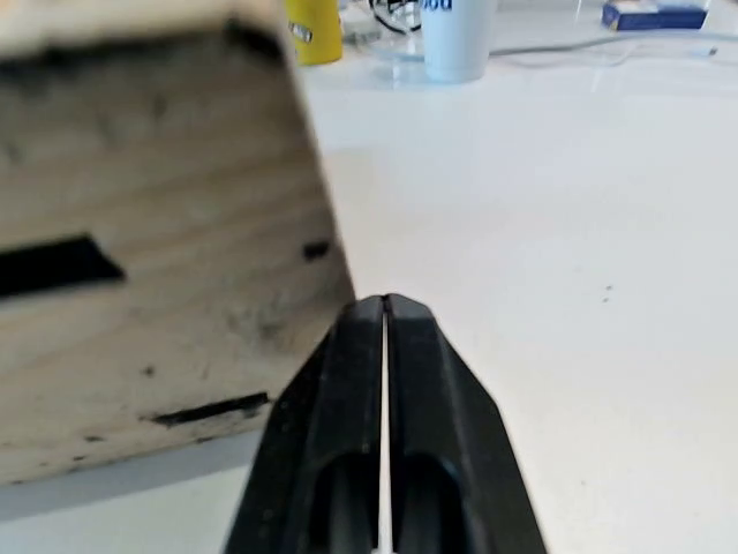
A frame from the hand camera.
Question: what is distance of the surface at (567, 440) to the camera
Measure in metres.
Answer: 0.127

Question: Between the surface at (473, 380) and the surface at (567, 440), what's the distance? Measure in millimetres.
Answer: 86

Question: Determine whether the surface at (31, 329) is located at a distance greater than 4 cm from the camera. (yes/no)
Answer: Yes

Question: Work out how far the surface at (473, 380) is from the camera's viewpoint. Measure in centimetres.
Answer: 6.7

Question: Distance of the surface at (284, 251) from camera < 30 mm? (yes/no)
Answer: No

